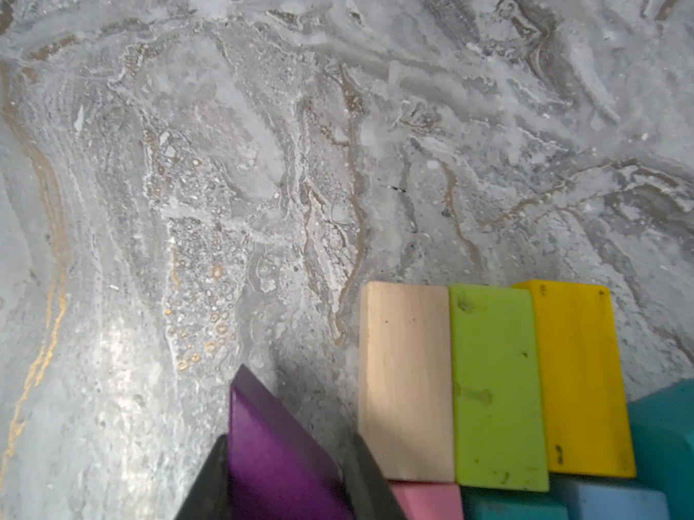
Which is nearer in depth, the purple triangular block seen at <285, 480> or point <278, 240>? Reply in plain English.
The purple triangular block seen at <285, 480>, by the look of it.

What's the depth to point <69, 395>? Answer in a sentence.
I'd estimate 10.8cm.

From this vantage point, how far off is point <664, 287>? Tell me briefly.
16.3cm from the camera.

